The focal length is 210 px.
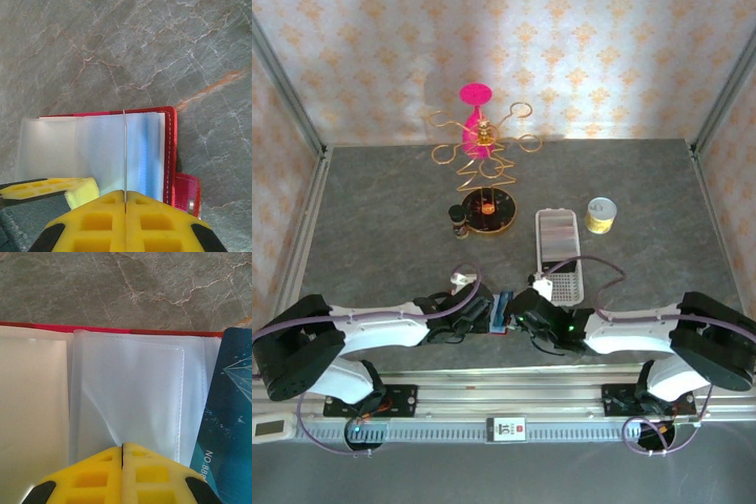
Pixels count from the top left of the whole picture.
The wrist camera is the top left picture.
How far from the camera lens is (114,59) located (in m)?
0.170

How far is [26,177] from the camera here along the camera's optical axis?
0.235 meters

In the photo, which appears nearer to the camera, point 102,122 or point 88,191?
point 88,191

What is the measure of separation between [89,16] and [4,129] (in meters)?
0.204

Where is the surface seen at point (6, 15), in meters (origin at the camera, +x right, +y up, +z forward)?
(-0.195, 0.179, 0.331)

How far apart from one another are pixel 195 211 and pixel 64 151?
0.424 ft

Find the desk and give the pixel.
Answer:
(231, 58)

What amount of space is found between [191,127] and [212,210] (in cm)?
4.8

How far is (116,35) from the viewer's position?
0.171m

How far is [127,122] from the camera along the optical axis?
15.5 centimetres

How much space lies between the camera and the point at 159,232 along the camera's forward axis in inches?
2.37

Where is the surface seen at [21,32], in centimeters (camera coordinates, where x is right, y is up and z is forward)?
(-14.8, 13.2, 28.8)

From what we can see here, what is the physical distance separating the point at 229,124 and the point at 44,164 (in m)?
0.176

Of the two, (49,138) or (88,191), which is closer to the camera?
(88,191)

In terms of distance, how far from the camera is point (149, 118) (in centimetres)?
14.3

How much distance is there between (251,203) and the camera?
0.336 ft

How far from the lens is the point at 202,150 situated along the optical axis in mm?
120

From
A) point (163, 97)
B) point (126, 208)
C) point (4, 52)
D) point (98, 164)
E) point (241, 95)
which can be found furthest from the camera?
point (4, 52)
